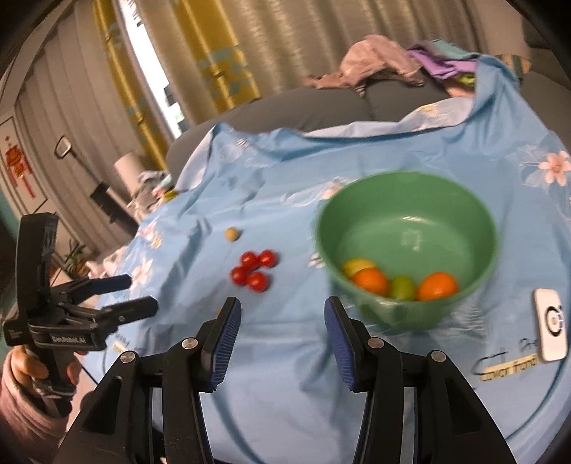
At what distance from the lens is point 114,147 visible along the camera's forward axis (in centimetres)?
107.0

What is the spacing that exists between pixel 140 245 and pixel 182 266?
0.789 ft

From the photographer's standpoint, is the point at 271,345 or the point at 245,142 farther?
the point at 245,142

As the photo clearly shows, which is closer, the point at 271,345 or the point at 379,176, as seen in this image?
the point at 271,345

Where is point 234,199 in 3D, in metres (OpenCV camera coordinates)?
(-0.113, -0.102, 0.479)

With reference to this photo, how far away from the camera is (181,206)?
596 millimetres

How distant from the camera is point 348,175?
438 mm

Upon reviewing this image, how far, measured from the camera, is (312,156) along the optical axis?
0.601 metres

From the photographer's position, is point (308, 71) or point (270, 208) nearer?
point (270, 208)

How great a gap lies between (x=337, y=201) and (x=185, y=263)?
29.7 centimetres

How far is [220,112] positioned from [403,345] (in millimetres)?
1256

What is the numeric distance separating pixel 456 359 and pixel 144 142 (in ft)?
5.203

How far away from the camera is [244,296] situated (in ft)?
0.987

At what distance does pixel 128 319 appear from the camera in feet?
0.451

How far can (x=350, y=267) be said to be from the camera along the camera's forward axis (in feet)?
0.793

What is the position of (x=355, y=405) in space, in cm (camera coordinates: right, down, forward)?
(6.3, 14.2, 14.9)

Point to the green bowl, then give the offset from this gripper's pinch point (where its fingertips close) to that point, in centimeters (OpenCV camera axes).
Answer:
(407, 246), offset (16.2, -3.5, 13.2)

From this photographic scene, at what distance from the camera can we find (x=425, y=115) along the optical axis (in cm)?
42.2
